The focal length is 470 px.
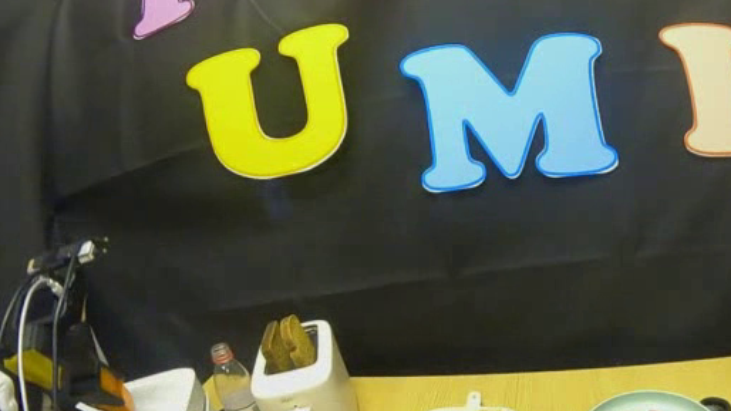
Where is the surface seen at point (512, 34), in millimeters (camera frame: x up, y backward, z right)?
(351, -723, 231)

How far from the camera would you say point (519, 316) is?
2.542ft

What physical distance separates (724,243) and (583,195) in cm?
28.9

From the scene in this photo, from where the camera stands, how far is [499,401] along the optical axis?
2.083ft

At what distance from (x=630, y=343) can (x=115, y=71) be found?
1.284 metres

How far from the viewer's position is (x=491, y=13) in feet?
2.387

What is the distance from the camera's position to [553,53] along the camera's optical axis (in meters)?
0.706

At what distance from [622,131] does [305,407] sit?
69.5 centimetres

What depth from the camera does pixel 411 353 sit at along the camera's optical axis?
33.25 inches

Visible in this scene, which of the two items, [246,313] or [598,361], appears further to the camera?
[246,313]

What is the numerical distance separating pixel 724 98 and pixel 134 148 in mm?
1165

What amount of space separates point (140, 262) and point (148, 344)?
240 millimetres

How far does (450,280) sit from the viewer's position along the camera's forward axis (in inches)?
31.70

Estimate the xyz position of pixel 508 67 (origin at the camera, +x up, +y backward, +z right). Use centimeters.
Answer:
(27.9, -73.2, 22.7)

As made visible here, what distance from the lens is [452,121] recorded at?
769mm

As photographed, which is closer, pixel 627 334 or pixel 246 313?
pixel 627 334

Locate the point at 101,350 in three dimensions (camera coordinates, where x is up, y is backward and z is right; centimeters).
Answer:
(-37.3, -102.5, -72.8)

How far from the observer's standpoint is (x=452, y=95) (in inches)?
30.11

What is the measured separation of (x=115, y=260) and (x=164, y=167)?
0.946 ft

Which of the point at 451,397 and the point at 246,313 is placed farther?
the point at 246,313

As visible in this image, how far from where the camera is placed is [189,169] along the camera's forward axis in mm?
904
